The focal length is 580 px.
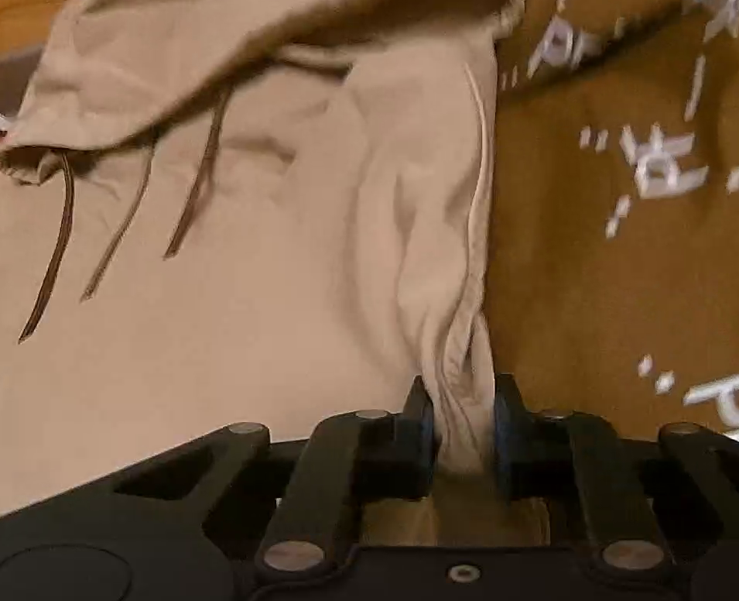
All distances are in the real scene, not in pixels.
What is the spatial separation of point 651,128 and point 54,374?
28.2 centimetres

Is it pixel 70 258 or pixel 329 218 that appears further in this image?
pixel 70 258

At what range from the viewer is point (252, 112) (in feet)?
0.946

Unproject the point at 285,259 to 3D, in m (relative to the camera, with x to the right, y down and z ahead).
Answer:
(-0.036, -0.017, 0.244)

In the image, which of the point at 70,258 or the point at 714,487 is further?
the point at 70,258

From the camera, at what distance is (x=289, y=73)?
28.9 centimetres

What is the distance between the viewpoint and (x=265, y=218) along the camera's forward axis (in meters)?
0.263

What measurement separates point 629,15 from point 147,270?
24.7cm

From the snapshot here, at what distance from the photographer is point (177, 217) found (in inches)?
11.04

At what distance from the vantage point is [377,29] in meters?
0.269

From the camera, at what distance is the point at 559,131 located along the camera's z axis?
0.224 meters

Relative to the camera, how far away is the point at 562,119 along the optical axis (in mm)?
225

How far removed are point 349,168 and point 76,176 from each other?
20.6cm

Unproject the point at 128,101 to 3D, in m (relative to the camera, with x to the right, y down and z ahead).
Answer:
(-0.151, -0.116, 0.318)

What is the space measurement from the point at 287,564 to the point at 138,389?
7.57 inches

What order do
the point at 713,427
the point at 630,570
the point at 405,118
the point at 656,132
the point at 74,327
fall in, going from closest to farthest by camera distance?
the point at 630,570 → the point at 713,427 → the point at 656,132 → the point at 405,118 → the point at 74,327

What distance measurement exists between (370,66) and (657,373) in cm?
18.0

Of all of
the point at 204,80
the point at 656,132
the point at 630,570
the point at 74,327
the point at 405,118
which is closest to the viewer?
the point at 630,570

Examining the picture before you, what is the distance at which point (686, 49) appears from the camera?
191 millimetres

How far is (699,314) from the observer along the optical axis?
16.6cm

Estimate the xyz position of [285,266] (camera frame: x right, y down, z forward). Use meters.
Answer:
(-0.035, -0.014, 0.241)

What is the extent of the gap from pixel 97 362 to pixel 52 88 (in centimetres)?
21.3

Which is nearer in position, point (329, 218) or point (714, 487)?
point (714, 487)
